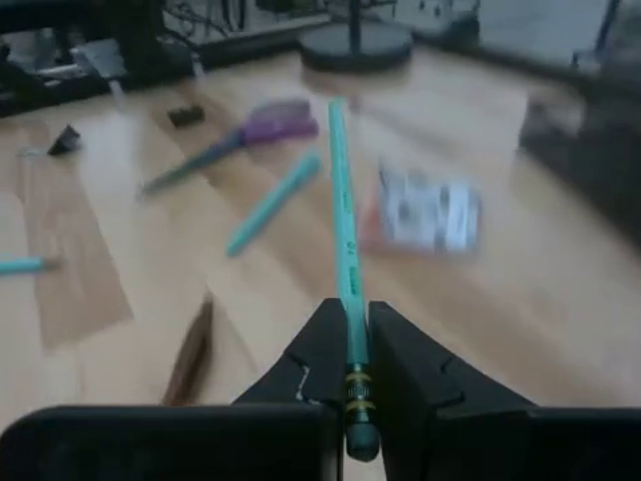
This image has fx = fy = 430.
closer to camera: the point at [365, 239] or the point at [518, 372]?
Answer:
point at [518, 372]
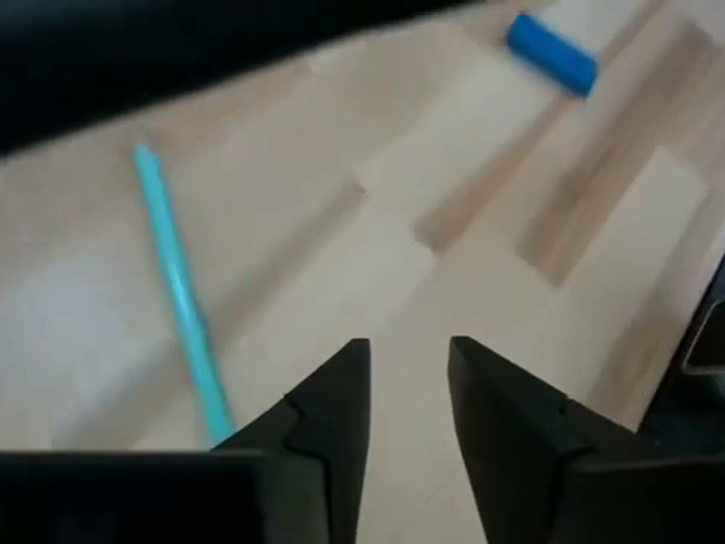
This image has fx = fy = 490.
closer to camera: the point at [431, 494] or the point at [600, 238]?
Answer:
point at [431, 494]
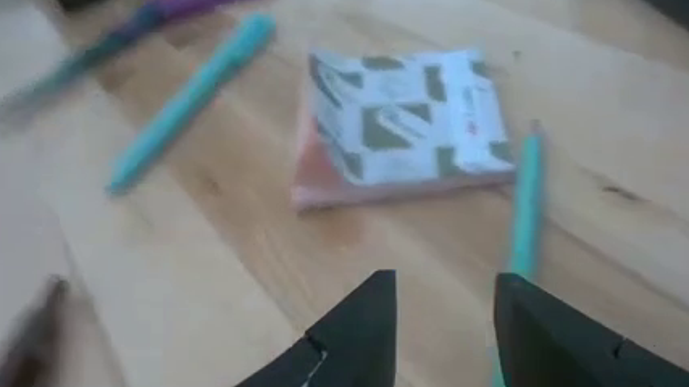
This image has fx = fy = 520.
closer to camera: the point at [672, 120] or the point at [644, 24]?
Answer:
point at [672, 120]
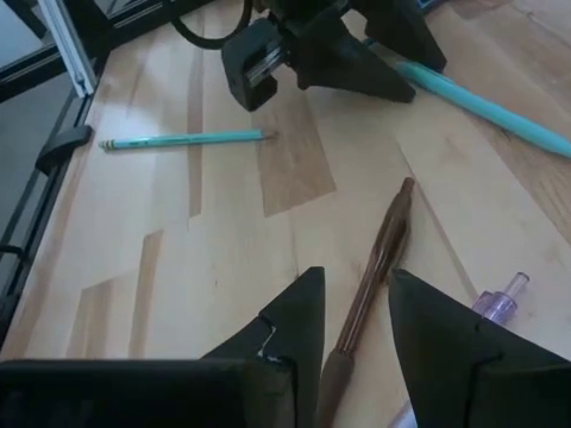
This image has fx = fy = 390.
closer to camera: the point at [199, 17] or the point at [403, 351]?
Answer:
point at [403, 351]
